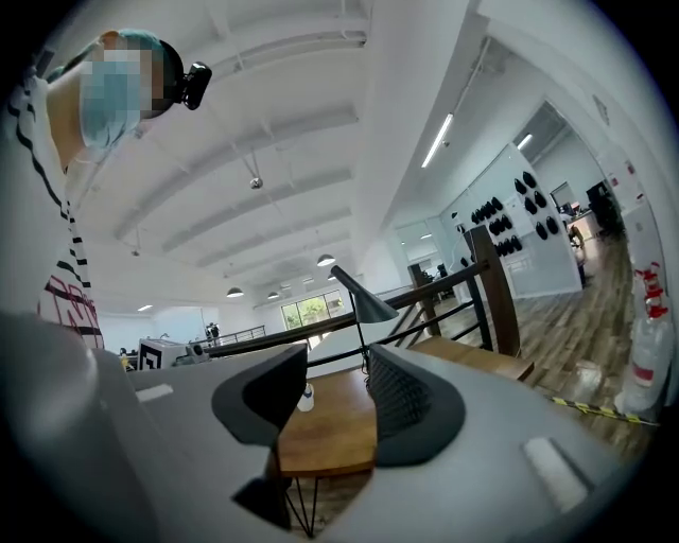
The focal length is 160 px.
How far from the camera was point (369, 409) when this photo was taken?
0.46m

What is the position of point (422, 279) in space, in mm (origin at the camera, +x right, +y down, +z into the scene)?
(1382, 209, 2383)

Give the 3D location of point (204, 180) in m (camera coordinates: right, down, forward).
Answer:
(-2.531, -1.641, 2.330)

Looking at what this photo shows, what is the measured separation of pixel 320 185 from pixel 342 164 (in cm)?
71.4

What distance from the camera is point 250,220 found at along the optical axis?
397.1cm

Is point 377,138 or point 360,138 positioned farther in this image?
point 360,138

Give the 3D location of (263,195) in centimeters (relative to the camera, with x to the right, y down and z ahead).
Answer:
(-173.2, -168.5, 344.5)

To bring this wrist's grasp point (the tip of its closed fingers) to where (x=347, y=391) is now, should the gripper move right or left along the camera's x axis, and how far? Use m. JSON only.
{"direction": "right", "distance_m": 0.058}

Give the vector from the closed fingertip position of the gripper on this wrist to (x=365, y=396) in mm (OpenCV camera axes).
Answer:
(129, 492, 453)

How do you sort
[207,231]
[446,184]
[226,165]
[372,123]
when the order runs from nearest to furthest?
[372,123], [226,165], [446,184], [207,231]

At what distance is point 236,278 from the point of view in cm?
613.7

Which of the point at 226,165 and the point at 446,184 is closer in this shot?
the point at 226,165

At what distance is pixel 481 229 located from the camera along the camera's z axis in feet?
3.50

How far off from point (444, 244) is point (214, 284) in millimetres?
7779

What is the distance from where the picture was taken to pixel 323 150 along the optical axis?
2.76 metres

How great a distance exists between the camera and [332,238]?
6.20 metres

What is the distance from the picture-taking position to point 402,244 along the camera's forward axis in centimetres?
374.9

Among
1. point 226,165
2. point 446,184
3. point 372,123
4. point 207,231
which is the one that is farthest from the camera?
point 207,231

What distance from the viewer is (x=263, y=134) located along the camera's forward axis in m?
2.05

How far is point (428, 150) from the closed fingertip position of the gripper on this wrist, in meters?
2.10

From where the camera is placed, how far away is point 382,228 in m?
3.33

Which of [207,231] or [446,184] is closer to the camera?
[446,184]

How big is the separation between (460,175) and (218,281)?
27.046 ft

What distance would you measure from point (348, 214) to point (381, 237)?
1720 mm

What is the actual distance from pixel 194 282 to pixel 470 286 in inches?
274.19

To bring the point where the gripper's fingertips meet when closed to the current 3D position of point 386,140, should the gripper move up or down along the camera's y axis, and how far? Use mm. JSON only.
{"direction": "up", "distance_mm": 1762}

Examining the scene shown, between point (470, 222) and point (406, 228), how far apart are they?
1.57 meters
